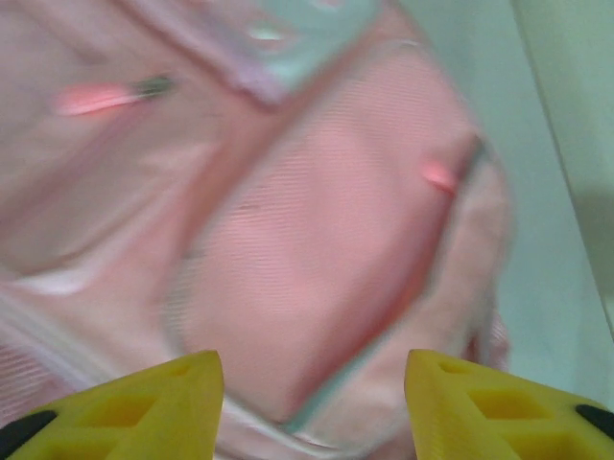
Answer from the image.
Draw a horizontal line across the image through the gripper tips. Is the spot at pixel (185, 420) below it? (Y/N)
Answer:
Y
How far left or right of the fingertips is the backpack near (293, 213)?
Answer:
1.1 centimeters to the left
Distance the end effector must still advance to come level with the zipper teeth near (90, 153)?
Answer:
10.1 centimeters
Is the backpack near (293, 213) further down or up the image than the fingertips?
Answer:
up
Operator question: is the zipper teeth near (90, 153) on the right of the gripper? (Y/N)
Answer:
N
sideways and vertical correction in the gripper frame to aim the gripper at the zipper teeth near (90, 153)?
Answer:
10.3 centimeters to the left and 2.6 centimeters up
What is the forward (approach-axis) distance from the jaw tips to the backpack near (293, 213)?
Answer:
12.3 centimeters
